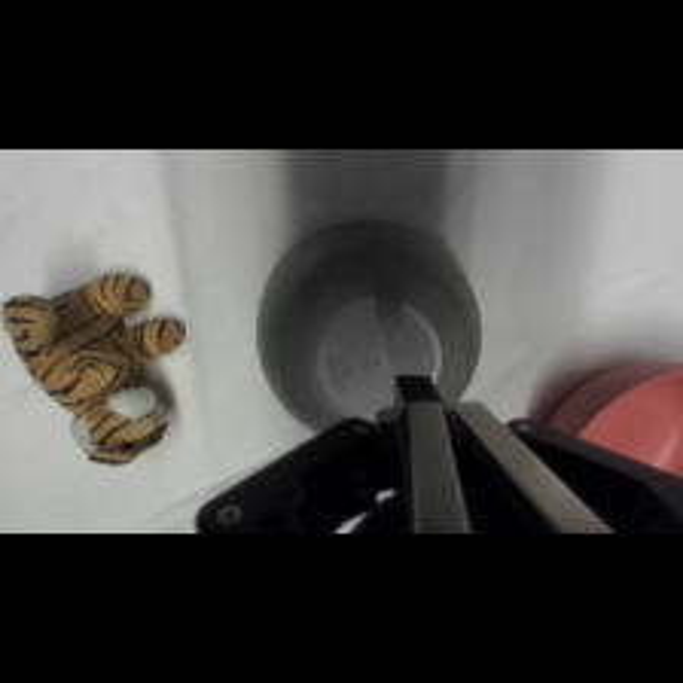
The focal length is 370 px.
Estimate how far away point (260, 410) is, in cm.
31.5
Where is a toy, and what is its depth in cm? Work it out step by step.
Pixel: (77, 346)
Edge pixels: (68, 293), (163, 431)
Apparent size = √((163 − 68)² + (431 − 293)²) = 168 px
Real size ≈ 11.9 cm
Distance from the camera = focal length × real size ÷ apparent size = 370 × 11.9 ÷ 168 = 26.2 cm
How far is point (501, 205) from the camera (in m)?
0.28
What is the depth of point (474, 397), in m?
0.32
